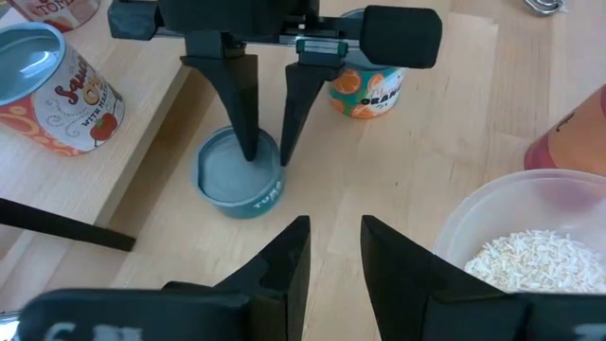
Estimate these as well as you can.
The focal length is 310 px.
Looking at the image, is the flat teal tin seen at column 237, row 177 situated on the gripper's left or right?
Left for the flat teal tin seen at column 237, row 177.

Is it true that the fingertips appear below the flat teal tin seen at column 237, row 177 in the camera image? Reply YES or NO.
YES.

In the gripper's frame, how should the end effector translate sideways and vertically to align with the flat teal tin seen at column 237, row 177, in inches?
The gripper should go 2.3 in left and 0.9 in down.

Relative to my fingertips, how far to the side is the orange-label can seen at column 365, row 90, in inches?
1.3 in right.

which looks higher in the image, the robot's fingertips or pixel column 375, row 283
The robot's fingertips are higher in the image.

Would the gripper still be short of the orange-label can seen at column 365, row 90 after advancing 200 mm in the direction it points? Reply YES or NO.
NO

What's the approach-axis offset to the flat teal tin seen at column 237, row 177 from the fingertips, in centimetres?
Something like 10.7 cm.

